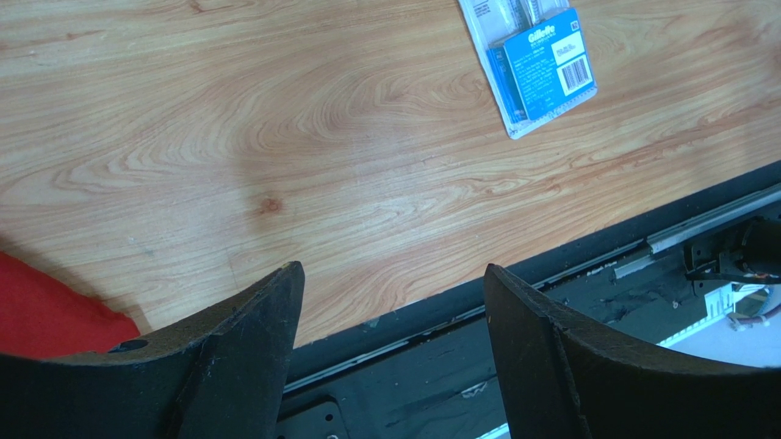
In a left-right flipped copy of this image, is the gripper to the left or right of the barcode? right
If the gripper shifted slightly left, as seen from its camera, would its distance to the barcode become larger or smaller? larger
